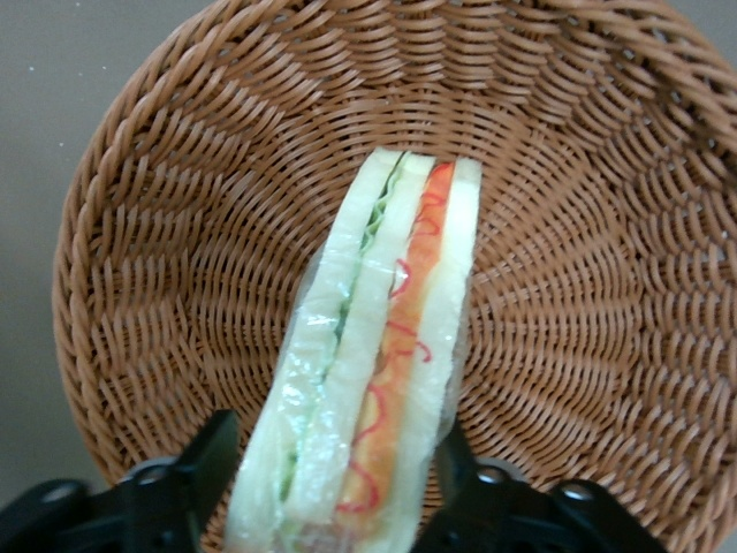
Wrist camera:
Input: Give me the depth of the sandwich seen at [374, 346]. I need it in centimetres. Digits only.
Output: 13.5
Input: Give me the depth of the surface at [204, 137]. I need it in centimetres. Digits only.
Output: 18.4
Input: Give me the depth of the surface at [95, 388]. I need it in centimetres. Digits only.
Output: 18.7
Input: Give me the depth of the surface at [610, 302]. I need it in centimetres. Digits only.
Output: 20.4
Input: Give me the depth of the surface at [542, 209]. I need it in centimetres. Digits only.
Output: 19.8
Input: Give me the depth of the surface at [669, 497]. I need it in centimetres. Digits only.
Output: 18.7
